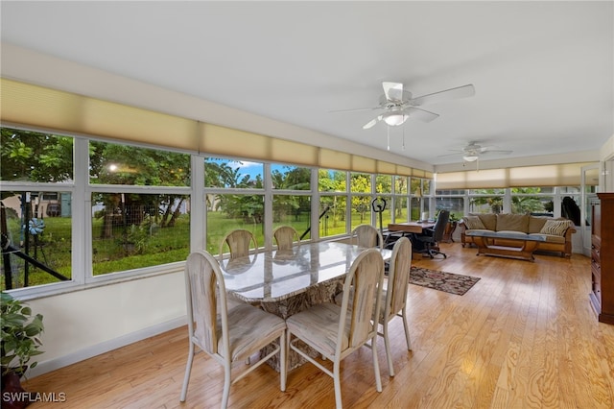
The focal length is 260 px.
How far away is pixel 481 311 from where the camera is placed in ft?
9.83

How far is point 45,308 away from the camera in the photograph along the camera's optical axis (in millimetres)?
1980

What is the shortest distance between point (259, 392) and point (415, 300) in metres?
2.31

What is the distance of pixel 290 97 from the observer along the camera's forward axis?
275 centimetres

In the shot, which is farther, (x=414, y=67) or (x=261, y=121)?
(x=261, y=121)

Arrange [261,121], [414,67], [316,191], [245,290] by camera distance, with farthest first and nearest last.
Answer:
[316,191] > [261,121] > [414,67] > [245,290]

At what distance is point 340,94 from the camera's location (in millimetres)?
2641

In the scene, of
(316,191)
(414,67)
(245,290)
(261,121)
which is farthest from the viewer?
(316,191)

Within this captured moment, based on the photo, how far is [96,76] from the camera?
7.12 ft

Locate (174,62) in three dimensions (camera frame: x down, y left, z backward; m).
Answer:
(-1.12, 1.05, -2.08)

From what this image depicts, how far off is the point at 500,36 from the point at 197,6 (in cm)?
188

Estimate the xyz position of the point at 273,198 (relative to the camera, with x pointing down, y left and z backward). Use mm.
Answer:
(-90, 480, -3793)

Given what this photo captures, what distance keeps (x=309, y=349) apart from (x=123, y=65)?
9.06ft

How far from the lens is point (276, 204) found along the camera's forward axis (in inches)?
151

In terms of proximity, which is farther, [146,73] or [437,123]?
[437,123]

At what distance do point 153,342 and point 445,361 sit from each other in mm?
2522

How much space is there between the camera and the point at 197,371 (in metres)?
1.99

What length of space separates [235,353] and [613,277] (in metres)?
3.77

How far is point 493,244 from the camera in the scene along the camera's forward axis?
5.88 metres

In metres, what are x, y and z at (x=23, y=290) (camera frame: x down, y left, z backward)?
(0.65, 2.14, -1.97)

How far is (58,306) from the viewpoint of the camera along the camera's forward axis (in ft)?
6.66

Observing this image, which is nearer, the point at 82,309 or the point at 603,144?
the point at 82,309

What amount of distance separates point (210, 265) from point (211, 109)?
6.84 feet
